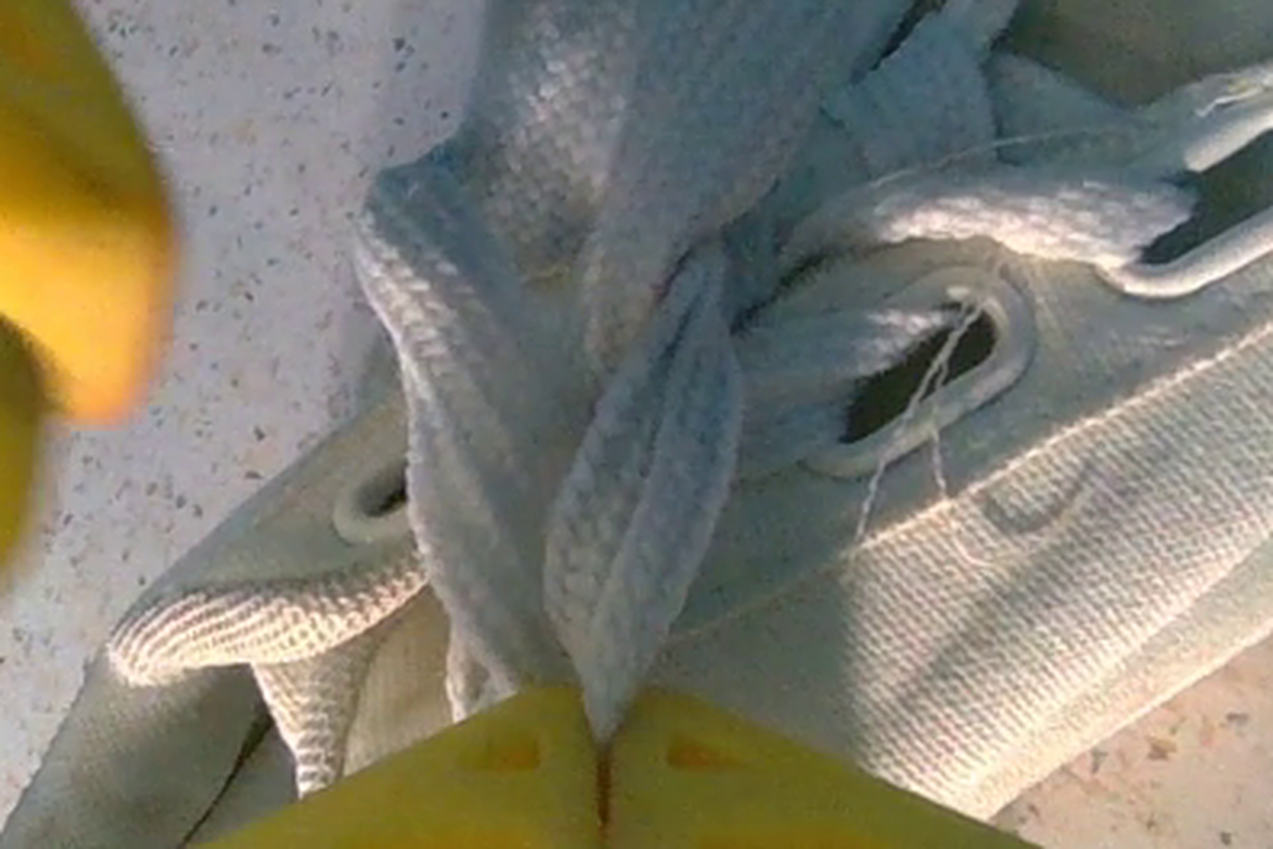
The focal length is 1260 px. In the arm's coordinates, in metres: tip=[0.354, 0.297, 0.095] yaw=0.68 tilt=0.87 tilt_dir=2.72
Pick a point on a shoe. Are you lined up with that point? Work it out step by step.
Shoe: pixel (975, 252)
Where the gripper would land, going straight down: (909, 715)
Offset right in the image ≈ 0.026 m
Offset up in the image ≈ 0.041 m
Image right, in the arm's axes = (cos(yaw), sin(yaw)) = (cos(0.68), sin(0.68)) = (0.778, 0.629)
Image up, in the arm's axes = (-sin(yaw), cos(yaw)) = (-0.629, 0.778)
Move = offset right · image right + offset up · image up = 0.026 · (0.778, 0.629) + 0.041 · (-0.629, 0.778) = (-0.006, 0.048) m
New position = tip + move = (0.354, 0.297) + (-0.006, 0.048) = (0.348, 0.345) m
Distance to move = √((-0.006)² + 0.048²) = 0.048 m
Lined up (within 0.02 m)? 0.048 ≥ 0.02, so no
